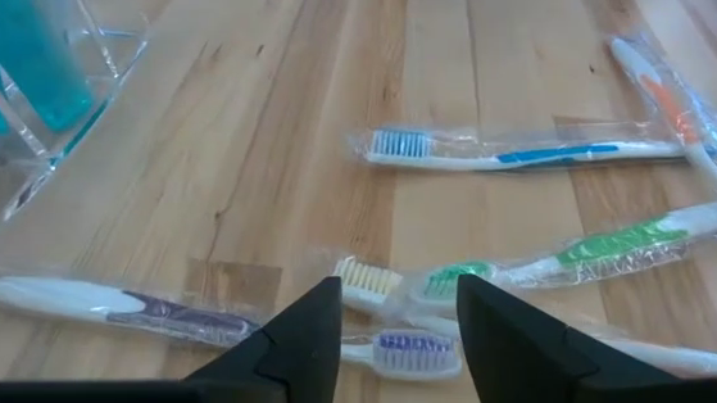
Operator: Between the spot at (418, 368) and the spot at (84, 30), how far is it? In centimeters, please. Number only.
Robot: 30.7
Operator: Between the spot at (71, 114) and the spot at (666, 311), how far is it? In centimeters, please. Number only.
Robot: 29.5
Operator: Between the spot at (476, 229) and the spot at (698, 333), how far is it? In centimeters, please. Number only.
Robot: 9.3
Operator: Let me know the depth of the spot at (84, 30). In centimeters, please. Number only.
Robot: 28.5
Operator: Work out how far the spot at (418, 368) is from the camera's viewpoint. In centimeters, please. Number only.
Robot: 14.0
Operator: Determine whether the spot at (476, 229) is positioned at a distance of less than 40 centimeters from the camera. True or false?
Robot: true
